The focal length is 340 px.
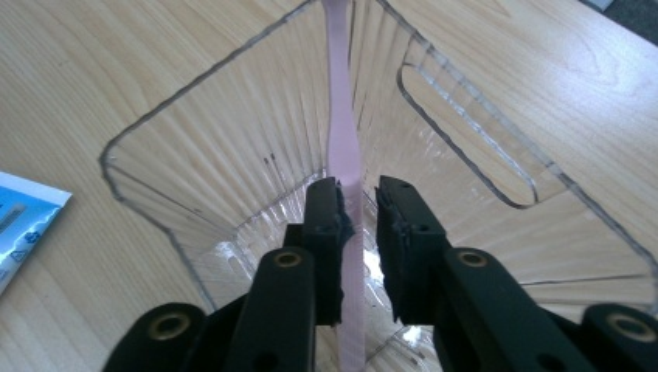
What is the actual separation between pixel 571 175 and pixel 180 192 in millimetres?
213

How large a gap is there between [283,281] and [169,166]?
0.225ft

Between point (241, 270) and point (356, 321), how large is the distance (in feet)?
0.305

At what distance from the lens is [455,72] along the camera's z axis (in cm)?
22.5

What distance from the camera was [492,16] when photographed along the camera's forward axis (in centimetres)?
24.0

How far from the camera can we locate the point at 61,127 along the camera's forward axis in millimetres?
214

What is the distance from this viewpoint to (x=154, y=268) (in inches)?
7.24

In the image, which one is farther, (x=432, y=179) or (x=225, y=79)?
(x=432, y=179)

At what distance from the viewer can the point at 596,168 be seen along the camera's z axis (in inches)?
7.91

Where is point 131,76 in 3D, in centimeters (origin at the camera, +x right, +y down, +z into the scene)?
(-13.3, -7.4, 22.6)

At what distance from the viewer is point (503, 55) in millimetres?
229

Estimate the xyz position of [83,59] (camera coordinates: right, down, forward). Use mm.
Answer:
(-170, -87, 231)

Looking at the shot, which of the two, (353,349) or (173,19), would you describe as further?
(173,19)

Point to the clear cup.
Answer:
[155, 132]

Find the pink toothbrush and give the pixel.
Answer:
[343, 140]

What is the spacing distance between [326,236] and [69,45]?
26.6 cm

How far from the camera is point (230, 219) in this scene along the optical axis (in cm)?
18.7

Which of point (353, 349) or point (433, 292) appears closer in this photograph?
point (433, 292)

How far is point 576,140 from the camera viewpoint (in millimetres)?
207
